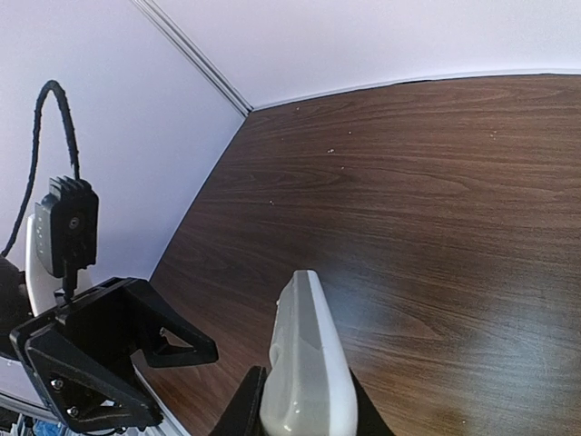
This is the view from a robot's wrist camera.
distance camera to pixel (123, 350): 18.0cm
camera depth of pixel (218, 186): 69.8cm
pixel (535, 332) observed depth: 21.8cm
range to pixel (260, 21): 57.9cm
